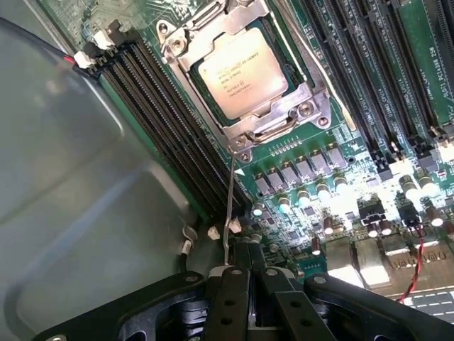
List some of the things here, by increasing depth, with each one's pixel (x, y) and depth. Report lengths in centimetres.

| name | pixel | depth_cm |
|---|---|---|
| black RAM slot | [396, 28] | 13.7 |
| black RAM slot | [351, 50] | 14.5 |
| black RAM slot | [332, 57] | 15.0 |
| metal CPU socket bracket | [187, 45] | 16.2 |
| green motherboard | [386, 148] | 16.4 |
| silver cylindrical capacitor | [429, 188] | 16.9 |
| silver cylindrical capacitor | [409, 188] | 17.1 |
| black RAM slot | [150, 63] | 17.5 |
| silver cylindrical capacitor | [433, 214] | 17.5 |
| silver cylindrical capacitor | [340, 183] | 18.1 |
| silver cylindrical capacitor | [384, 226] | 18.5 |
| silver cylindrical capacitor | [323, 195] | 18.8 |
| silver cylindrical capacitor | [372, 232] | 18.8 |
| black RAM slot | [125, 94] | 18.9 |
| silver cylindrical capacitor | [303, 195] | 19.3 |
| silver cylindrical capacitor | [284, 202] | 20.0 |
| silver cylindrical capacitor | [328, 222] | 20.2 |
| silver cylindrical capacitor | [258, 208] | 20.7 |
| silver cylindrical capacitor | [316, 242] | 21.4 |

